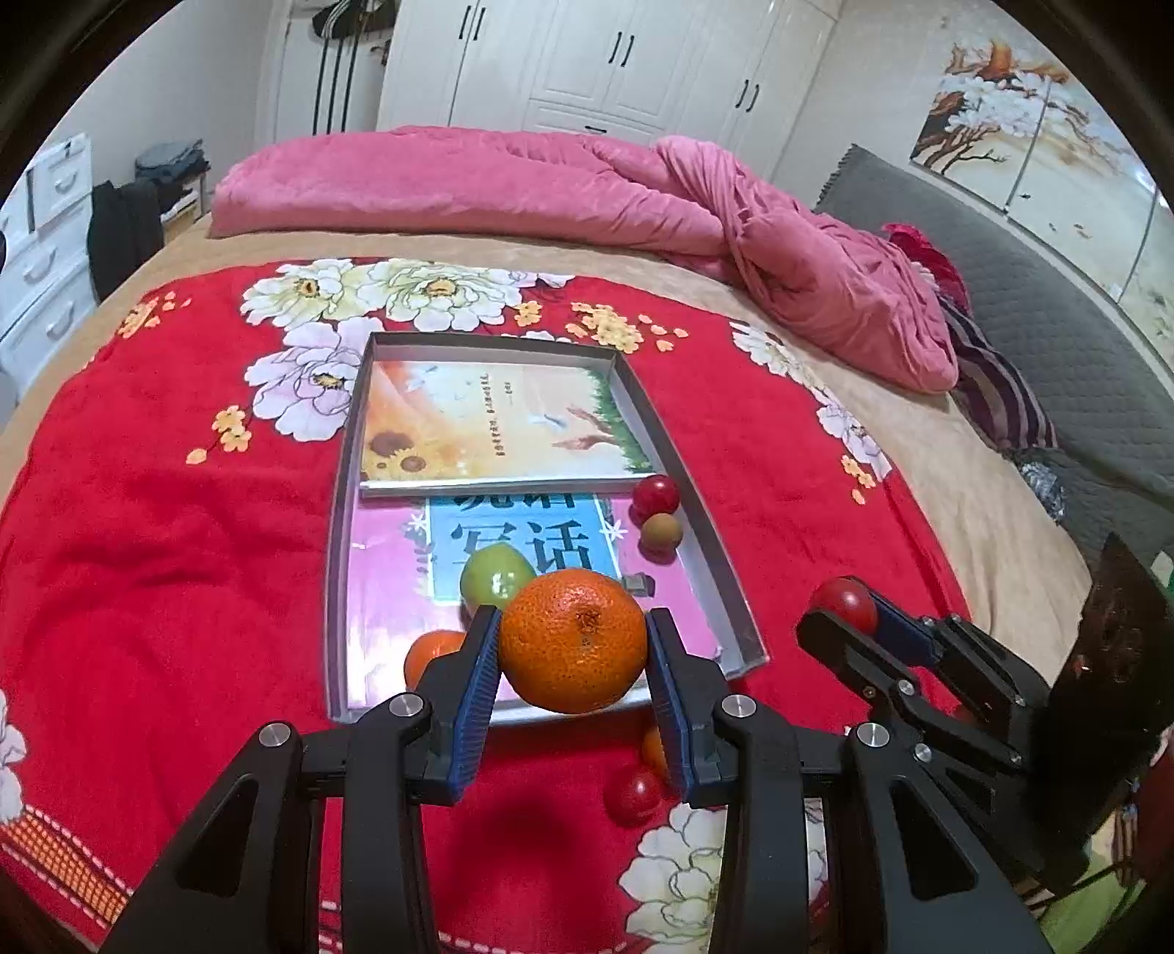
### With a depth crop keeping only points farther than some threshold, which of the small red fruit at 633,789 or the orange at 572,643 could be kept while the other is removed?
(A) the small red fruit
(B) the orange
A

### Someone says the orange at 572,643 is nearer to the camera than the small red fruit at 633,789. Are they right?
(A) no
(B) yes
B

